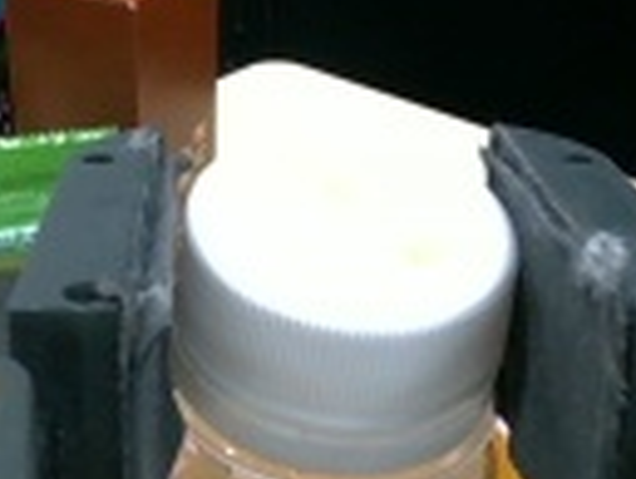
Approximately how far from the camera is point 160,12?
12.33 inches

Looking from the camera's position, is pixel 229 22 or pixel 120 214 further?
pixel 229 22

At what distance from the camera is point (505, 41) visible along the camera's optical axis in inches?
53.23

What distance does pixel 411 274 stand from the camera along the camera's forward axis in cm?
8.0

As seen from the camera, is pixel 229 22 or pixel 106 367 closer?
pixel 106 367

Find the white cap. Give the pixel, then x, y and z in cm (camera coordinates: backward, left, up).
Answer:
(337,288), at (-7.7, -0.1, -0.3)

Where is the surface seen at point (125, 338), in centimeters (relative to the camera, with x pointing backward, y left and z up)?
(-7.2, 1.3, -0.7)

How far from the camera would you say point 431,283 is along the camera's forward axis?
0.261ft

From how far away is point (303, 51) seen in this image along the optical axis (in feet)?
5.179

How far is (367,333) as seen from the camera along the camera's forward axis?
0.075 meters

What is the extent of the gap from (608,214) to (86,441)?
43mm

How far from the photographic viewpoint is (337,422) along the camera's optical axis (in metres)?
0.077

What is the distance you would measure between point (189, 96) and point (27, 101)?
52 millimetres

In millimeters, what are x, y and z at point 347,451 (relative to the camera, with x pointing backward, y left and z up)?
(-78, -2, -15)

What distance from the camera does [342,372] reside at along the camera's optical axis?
0.247ft

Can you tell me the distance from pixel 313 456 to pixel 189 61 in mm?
271
